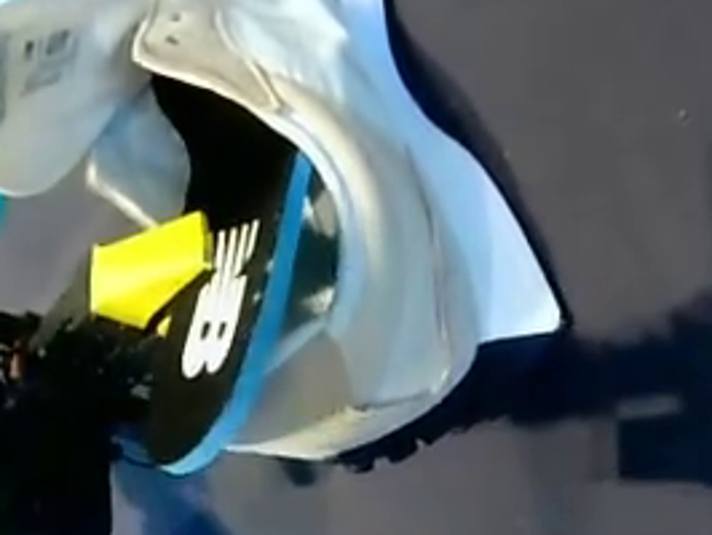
If you measured straight from the spot at pixel (57, 30) to the spot at pixel (81, 359) with a ruler, what would you get, in meters?
0.116 m
Is it the case that the spot at pixel (57, 30) is closer to the camera than the spot at pixel (81, 359)?
yes
which is nearer, the spot at pixel (496, 258) or the spot at pixel (263, 78)
the spot at pixel (263, 78)
